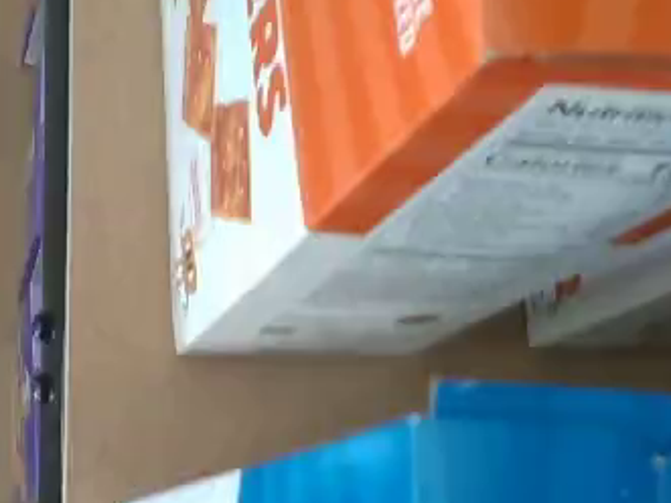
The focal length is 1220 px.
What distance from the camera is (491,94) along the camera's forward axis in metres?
0.168

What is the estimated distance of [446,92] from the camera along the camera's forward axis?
168mm

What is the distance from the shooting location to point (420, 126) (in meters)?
0.179

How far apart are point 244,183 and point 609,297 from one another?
118mm

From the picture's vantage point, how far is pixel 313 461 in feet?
0.570

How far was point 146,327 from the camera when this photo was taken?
13.66 inches

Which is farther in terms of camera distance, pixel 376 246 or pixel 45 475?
pixel 45 475

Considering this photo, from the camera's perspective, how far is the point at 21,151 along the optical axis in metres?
1.003

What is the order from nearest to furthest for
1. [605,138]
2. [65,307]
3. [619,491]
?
[619,491] < [605,138] < [65,307]

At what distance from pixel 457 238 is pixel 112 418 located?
0.143 metres

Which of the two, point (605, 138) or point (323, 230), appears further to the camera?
point (323, 230)

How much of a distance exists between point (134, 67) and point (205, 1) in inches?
2.86

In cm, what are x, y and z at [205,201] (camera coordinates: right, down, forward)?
(-3.3, -1.2, 30.7)

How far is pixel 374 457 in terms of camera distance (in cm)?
15.0

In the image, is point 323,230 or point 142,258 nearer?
point 323,230

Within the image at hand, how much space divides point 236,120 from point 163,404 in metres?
0.102

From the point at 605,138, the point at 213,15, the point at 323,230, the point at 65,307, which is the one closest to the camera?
the point at 605,138

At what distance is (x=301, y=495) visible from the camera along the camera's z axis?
6.98 inches

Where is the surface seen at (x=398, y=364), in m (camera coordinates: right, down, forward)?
(0.019, 0.034, 0.366)

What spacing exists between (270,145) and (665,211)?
7.8cm

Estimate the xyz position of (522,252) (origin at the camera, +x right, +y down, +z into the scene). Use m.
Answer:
(0.037, 0.000, 0.246)

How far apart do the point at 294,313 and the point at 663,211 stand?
101 millimetres

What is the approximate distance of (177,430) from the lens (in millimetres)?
342
